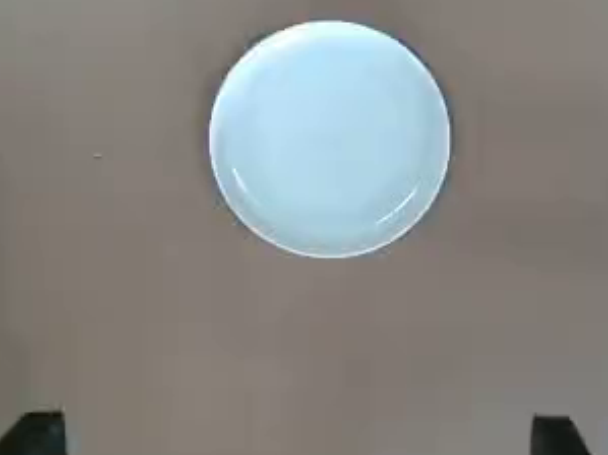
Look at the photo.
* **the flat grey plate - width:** 7 inches
